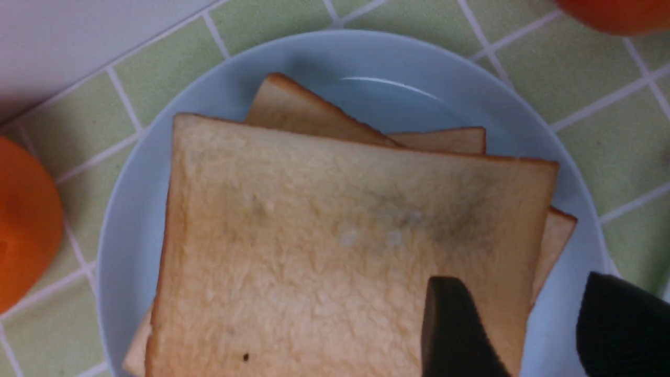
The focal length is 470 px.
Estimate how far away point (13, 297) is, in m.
0.181
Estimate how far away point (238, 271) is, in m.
0.155
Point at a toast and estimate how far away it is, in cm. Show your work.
Location: (310, 241)
Edges: (164, 245), (530, 289)
Size in pixels = √((530 − 164)² + (289 − 245)²) = 369 px
Physical size ≈ 12.0 cm
Depth = focal length × physical size ÷ size in pixels = 470 × 12.0 ÷ 369 = 15.3 cm
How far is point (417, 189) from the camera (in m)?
0.153
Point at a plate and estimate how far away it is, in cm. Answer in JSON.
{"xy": [403, 84], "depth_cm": 18.7}
